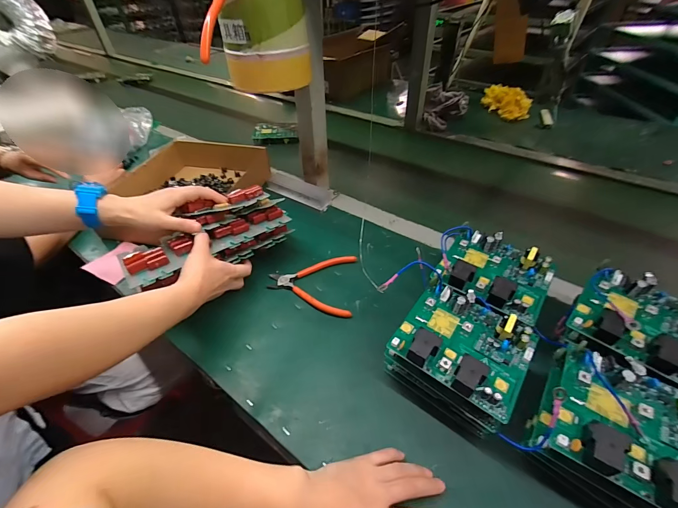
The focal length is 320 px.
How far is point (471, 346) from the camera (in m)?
0.336
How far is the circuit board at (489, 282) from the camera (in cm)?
41.9
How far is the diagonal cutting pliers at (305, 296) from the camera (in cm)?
52.1
